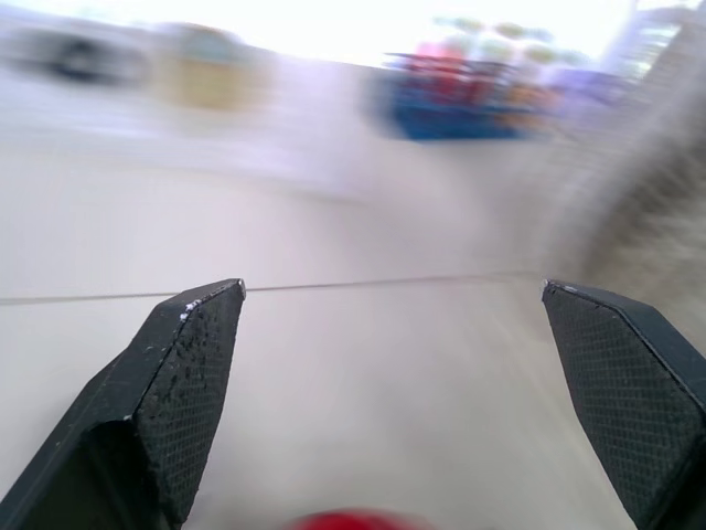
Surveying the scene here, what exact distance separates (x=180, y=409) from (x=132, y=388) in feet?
0.033

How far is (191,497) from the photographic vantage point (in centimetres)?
7.0

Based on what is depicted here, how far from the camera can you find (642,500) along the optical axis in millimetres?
66

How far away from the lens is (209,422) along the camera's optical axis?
77 mm

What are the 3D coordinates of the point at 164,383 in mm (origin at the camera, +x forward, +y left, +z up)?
(62, 27, -17)

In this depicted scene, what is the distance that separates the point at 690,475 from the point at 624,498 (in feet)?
0.054

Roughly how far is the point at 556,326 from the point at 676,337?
2.9 cm

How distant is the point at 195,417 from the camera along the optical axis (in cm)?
7.1

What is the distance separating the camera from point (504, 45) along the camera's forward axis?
22.26 inches

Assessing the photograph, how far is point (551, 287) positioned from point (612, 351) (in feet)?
0.082

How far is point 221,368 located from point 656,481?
0.075 m

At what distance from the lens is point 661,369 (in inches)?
2.45

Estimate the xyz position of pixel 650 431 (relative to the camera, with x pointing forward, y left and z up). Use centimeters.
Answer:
(6.4, -4.4, -2.5)

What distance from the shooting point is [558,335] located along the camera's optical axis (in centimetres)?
9.5

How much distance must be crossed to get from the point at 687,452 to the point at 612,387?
0.056 ft

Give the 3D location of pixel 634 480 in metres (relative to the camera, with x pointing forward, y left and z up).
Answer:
(0.068, -0.044, -0.034)

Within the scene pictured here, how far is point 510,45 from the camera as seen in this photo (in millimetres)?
569

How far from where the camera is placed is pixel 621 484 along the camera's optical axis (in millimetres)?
71
